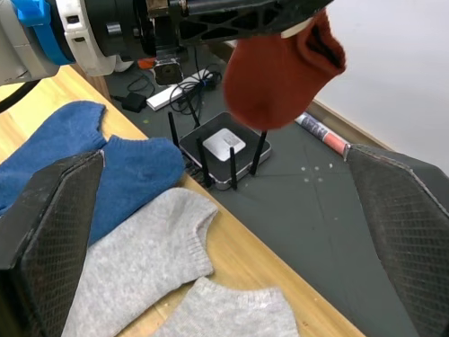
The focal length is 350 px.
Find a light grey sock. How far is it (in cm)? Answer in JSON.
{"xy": [154, 254], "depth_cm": 28.7}
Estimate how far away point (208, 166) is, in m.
1.036
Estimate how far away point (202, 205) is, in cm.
31.7
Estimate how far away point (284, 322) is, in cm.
24.9
